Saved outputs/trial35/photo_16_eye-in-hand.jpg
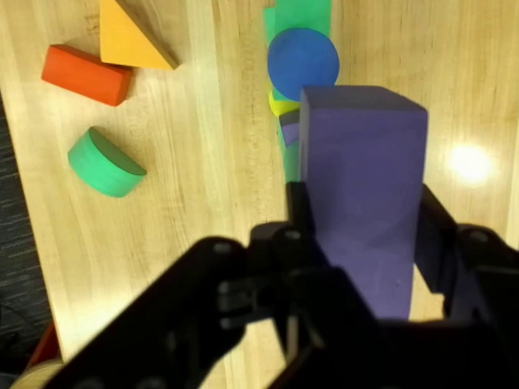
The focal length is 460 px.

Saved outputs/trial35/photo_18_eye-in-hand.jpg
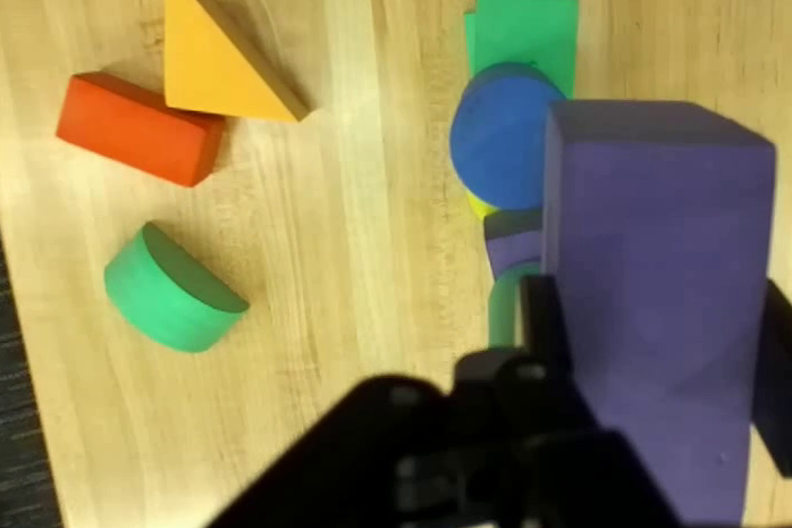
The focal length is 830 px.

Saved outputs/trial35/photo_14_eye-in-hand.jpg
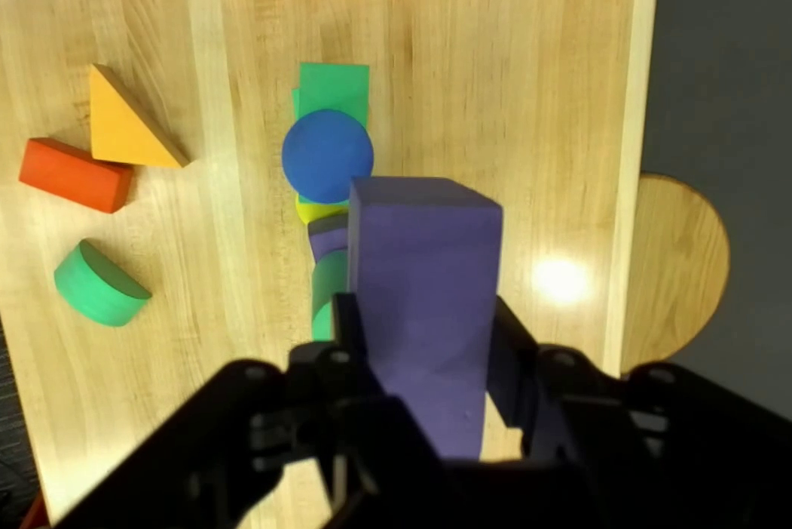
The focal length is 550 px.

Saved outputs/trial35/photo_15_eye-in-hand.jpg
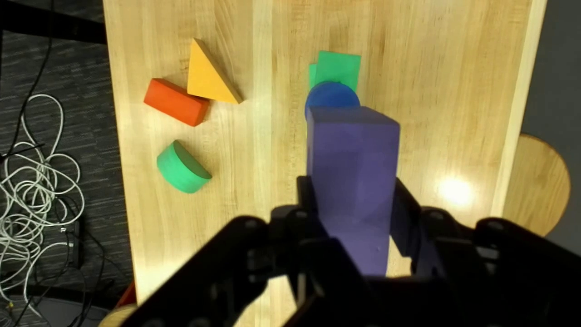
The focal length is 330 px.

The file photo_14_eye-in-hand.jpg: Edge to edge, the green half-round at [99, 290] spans 5.3 cm.
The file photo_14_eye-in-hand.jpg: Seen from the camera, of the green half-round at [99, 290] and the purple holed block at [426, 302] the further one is the green half-round.
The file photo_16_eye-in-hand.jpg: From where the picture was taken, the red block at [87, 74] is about 45.8 cm away.
